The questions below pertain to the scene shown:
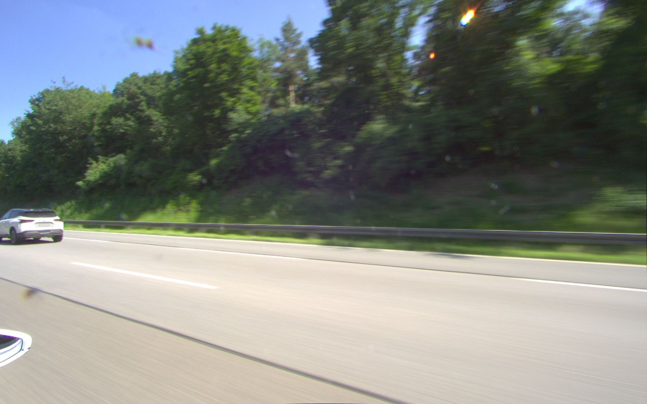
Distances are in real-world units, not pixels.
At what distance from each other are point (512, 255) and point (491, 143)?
8866 mm

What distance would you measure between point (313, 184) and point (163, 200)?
15.7m

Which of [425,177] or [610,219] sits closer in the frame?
[610,219]

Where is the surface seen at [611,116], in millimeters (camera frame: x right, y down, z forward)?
(12828, -3951, 14762)

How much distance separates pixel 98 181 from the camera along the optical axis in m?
36.1

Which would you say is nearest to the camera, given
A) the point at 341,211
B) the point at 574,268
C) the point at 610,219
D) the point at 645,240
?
the point at 574,268

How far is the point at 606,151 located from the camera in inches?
644

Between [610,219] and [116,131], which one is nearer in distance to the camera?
[610,219]

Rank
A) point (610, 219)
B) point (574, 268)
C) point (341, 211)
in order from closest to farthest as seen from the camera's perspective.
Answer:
point (574, 268) → point (610, 219) → point (341, 211)

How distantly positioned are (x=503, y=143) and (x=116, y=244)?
65.2 feet

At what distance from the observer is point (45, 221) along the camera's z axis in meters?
14.7

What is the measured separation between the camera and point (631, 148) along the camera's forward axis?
15747 millimetres

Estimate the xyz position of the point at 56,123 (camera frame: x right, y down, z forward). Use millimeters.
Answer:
(-35052, -10642, 43375)

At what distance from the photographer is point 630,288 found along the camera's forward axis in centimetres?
628

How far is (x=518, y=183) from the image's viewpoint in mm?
15754

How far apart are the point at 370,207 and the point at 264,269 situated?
10.9 meters

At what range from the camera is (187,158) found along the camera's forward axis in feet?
117

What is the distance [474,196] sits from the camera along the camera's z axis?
16.7 metres

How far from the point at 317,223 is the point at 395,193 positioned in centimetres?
497

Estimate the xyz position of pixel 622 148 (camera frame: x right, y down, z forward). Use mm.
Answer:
(12676, -2449, 14055)

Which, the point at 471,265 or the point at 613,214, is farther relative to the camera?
the point at 613,214

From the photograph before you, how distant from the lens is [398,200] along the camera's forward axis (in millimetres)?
17915

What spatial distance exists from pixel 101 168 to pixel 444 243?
38.3m
